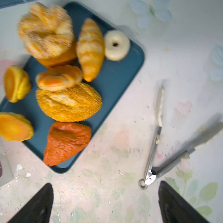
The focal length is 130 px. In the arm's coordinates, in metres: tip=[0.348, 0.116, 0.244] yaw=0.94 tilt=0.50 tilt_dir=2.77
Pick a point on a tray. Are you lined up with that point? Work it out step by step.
Tray: pixel (117, 80)
Where the gripper would land: (115, 138)
Error right in the image ≈ 0.006 m
Error up in the image ≈ 0.144 m
Image right, in the arm's axes = (cos(yaw), sin(yaw)) = (cos(0.94), sin(0.94)) = (0.590, 0.808)
Image up, in the arm's axes = (-sin(yaw), cos(yaw)) = (-0.808, 0.590)
Move = error right * image right + error up * image up = 0.006 * (0.590, 0.808) + 0.144 * (-0.808, 0.590) = (-0.113, 0.090) m
Goal = tip + move = (0.348, 0.116) + (-0.113, 0.090) = (0.235, 0.206) m
Distance to move = sqrt((-0.113)^2 + 0.090^2) = 0.144 m
Lined up (within 0.02 m)? 0.144 >= 0.02, so no
